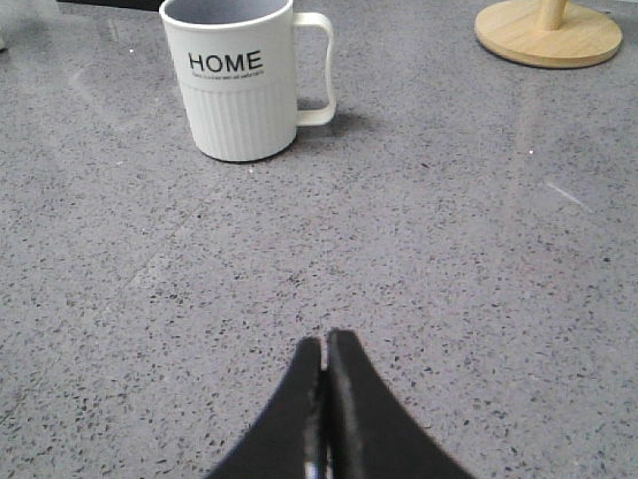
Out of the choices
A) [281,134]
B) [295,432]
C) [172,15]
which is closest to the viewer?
[295,432]

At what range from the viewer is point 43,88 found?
48.8 centimetres

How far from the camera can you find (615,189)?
1.117ft

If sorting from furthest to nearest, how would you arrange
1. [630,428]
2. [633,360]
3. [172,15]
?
[172,15] > [633,360] > [630,428]

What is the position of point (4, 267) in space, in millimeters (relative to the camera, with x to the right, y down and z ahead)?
(-173, 15, 316)

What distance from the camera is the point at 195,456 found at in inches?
8.86

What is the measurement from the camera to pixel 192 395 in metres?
0.246

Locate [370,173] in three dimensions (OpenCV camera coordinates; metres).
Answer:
(0.034, -0.043, 0.367)

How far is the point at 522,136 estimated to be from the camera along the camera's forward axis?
1.283 ft

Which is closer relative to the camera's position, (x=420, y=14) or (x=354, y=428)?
(x=354, y=428)

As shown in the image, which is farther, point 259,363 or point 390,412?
point 259,363

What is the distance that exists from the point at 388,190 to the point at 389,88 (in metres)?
0.142

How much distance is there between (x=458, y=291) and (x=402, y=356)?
5.0cm

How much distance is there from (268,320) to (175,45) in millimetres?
176

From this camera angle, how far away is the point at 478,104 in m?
0.428

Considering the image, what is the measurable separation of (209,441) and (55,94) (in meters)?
0.365

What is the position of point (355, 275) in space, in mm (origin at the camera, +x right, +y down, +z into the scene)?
(19, 19, 296)

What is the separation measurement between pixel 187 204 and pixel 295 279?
0.098 meters

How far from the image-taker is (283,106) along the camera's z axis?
0.366 metres

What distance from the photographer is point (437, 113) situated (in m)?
0.423

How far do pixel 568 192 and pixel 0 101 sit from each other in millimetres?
444

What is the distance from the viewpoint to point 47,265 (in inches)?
12.41

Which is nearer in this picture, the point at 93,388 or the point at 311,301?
the point at 93,388
